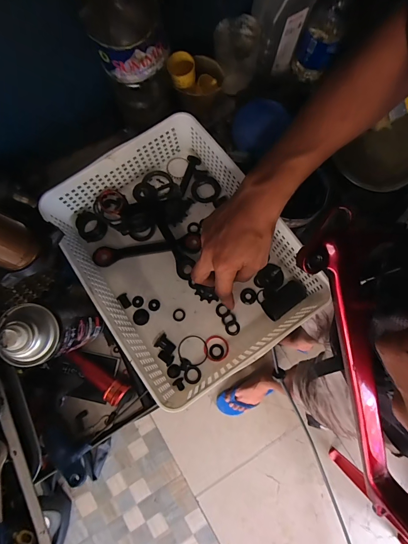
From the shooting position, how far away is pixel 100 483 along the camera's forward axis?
3.910 feet

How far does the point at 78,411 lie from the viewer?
1.440ft

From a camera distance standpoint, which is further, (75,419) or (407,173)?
(407,173)

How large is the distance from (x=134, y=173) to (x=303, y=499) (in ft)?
4.449

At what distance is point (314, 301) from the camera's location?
39.0cm

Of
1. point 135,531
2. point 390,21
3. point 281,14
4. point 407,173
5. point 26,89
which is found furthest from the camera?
point 135,531

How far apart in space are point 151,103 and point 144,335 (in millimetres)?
311

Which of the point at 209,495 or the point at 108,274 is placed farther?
the point at 209,495

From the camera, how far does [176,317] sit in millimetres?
436

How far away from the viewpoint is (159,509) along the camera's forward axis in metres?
1.175

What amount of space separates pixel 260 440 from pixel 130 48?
1350 mm

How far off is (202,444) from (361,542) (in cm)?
73.9

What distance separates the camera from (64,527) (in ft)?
3.775

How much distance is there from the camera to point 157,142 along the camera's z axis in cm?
43.9

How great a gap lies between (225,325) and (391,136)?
17.33 inches

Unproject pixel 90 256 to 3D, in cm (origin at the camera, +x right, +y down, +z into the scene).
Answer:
(-17.2, -2.4, 46.1)

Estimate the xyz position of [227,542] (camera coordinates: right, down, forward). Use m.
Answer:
(0.087, 1.011, 1.148)

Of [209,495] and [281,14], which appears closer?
[281,14]

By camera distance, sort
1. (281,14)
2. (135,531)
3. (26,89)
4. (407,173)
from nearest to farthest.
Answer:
(26,89) → (281,14) → (407,173) → (135,531)

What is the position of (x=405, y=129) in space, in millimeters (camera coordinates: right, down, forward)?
(354, -252, 522)

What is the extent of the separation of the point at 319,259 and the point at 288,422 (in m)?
1.170

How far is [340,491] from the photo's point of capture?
122.1cm

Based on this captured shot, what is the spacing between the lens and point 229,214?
0.349 m
